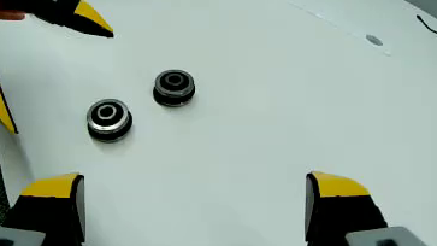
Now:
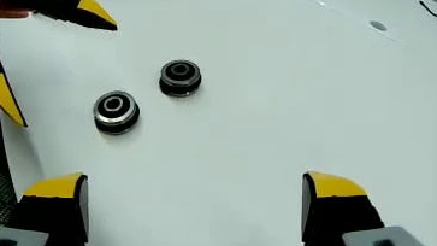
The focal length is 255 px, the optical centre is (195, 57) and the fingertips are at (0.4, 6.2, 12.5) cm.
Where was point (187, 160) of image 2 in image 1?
[179, 170]
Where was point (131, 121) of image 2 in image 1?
[124, 130]
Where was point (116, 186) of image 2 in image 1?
[110, 190]
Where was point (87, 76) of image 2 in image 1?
[83, 79]
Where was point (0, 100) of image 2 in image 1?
out of view
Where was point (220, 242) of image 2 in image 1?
out of view
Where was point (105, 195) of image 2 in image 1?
[99, 199]
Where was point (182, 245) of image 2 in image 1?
out of view
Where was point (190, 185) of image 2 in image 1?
[182, 194]
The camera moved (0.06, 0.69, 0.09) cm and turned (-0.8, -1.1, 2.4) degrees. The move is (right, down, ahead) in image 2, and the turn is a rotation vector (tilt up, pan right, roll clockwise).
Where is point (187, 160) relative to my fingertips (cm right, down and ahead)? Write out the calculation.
Same point in image 1: (179, 170)
Lens distortion: small
With the camera's turn undone = (179, 170) rotated by (0.8, 1.1, -2.4) degrees = (189, 166)
Parallax in y = 166 - 160 = 6 px, too small to triangulate
Estimated depth ≈ 20.0 cm
Right of the camera ≈ -0.7 cm
Down from the camera ≈ 8.6 cm
Offset = (right, down, depth) - fingertips = (-0.7, 8.6, 20.0) - (0.4, 6.2, 12.5) = (-1.1, 2.4, 7.5) cm
Would closing now pinch that exact spot? no
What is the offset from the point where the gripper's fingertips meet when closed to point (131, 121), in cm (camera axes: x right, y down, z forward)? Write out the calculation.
Same point in image 1: (124, 130)
Lens distortion: small
With the camera's turn undone = (124, 130) rotated by (0.8, 1.1, -2.4) degrees = (133, 129)
Parallax in y = 129 - 121 = 8 px, too small to triangulate
Estimated depth ≈ 21.9 cm
Right of the camera ≈ -5.7 cm
Down from the camera ≈ 5.8 cm
Offset = (right, down, depth) - fingertips = (-5.7, 5.8, 21.9) - (0.4, 6.2, 12.5) = (-6.1, -0.4, 9.4) cm
Would closing now pinch that exact spot? no
